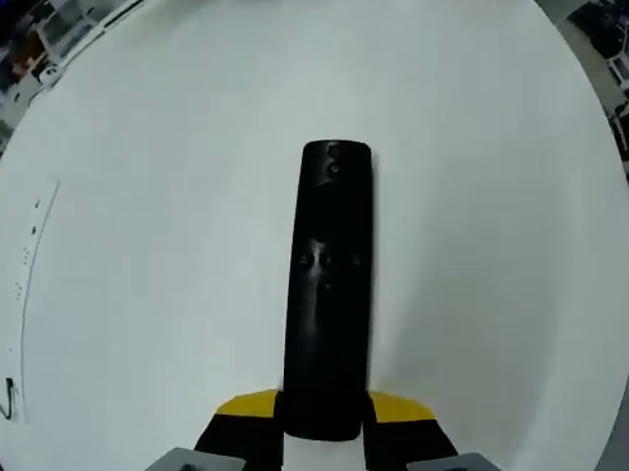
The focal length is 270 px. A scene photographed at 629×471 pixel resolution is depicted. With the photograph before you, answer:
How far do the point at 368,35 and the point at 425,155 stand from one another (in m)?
0.141

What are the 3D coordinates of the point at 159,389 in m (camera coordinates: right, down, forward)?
(-0.097, 0.091, 0.125)

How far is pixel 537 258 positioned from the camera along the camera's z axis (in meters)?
0.125

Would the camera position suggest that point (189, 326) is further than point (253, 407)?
Yes

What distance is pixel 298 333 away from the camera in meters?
0.107

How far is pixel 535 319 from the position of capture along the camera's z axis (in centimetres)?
11.5

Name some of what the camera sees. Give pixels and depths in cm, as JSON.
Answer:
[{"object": "round white table", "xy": [161, 184], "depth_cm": 16.4}, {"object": "long black remote control", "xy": [327, 289], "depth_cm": 11.1}]

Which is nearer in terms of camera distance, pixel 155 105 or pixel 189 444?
pixel 189 444

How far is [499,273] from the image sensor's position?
0.126 meters

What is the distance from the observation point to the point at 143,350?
132 millimetres

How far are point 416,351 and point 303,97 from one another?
0.569 feet

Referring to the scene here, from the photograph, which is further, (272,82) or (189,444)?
(272,82)

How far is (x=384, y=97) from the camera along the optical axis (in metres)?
0.166

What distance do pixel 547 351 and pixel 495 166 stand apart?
12.4cm

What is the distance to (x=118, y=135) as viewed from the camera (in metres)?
0.189

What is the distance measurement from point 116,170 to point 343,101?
0.185 m

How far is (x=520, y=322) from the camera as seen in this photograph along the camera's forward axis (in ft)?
0.380

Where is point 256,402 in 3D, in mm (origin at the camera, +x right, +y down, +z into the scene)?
(-22, 61, 84)
